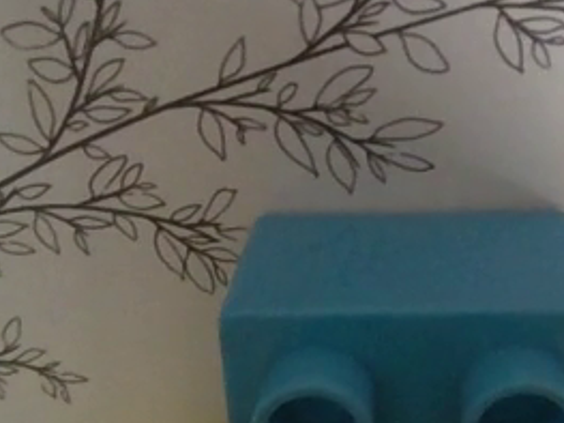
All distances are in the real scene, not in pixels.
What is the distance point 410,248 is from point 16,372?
4.7 cm

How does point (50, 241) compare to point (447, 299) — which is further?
point (50, 241)

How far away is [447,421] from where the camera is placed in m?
0.070

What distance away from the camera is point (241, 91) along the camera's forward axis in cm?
8.0

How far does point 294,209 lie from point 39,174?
2.5 cm

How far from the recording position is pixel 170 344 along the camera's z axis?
9.3cm

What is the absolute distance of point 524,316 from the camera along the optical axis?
0.216 feet

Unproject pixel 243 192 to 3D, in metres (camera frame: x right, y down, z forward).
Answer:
(-0.004, -0.002, 0.084)

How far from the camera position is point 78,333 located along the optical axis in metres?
0.094

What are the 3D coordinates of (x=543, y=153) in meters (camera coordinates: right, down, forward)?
(0.025, -0.006, 0.079)

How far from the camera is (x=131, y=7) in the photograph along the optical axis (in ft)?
0.257

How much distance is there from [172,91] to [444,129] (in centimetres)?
2.6

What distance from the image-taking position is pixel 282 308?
0.070 meters

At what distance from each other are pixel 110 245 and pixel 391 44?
0.035 meters

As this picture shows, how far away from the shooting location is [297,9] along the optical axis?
0.250 feet

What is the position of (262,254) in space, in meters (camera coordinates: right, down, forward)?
(-0.002, 0.004, 0.078)

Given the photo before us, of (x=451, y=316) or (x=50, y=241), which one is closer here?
(x=451, y=316)

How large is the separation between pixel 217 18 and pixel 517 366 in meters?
0.041

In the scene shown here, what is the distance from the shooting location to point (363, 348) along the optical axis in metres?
0.069
